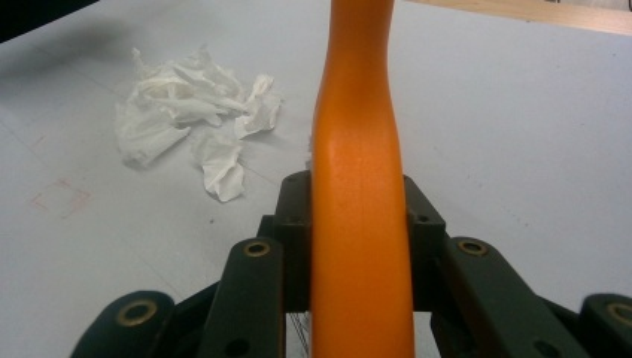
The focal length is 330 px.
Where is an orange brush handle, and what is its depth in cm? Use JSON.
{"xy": [361, 261], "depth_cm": 7.3}
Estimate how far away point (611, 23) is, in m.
0.32
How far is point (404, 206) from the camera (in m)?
0.08
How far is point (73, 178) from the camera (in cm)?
26.0
